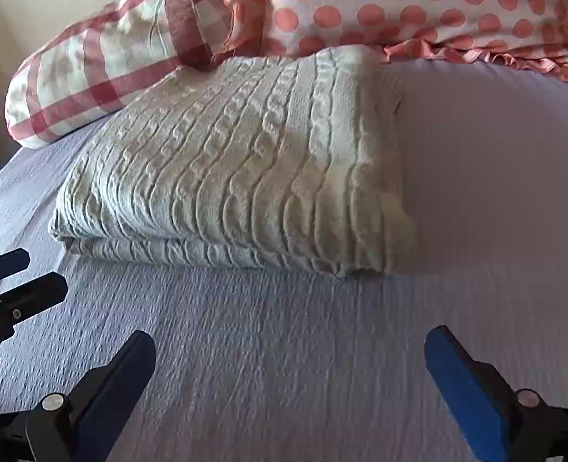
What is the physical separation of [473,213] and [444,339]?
0.329 feet

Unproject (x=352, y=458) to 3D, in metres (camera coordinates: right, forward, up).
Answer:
(0.027, 0.104, -0.091)

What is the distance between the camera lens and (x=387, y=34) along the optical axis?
0.941 feet

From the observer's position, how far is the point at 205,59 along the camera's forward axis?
328 mm

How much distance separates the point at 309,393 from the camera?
0.415 feet

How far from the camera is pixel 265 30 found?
1.004ft

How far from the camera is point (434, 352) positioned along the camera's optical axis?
98 mm

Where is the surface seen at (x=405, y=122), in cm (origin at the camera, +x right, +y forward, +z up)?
(9.3, 22.8, 8.4)

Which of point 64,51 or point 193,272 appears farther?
point 64,51

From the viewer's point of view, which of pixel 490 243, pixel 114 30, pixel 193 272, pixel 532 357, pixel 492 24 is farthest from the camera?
pixel 114 30

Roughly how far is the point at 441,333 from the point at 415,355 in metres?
0.04

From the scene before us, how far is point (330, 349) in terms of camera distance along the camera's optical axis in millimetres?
137

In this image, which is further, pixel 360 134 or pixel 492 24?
pixel 492 24

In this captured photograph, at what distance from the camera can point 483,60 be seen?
27.5cm

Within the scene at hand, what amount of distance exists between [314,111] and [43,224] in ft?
0.94

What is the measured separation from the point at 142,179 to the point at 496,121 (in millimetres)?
256

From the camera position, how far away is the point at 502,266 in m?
0.14

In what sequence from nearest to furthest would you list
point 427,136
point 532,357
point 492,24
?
point 532,357 < point 427,136 < point 492,24

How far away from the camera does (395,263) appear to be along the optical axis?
0.370 feet

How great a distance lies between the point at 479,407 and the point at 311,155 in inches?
5.00

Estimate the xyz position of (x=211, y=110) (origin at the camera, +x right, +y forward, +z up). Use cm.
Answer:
(-4.6, 19.3, 7.7)

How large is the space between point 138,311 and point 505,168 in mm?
251

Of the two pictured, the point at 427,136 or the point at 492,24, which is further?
the point at 492,24
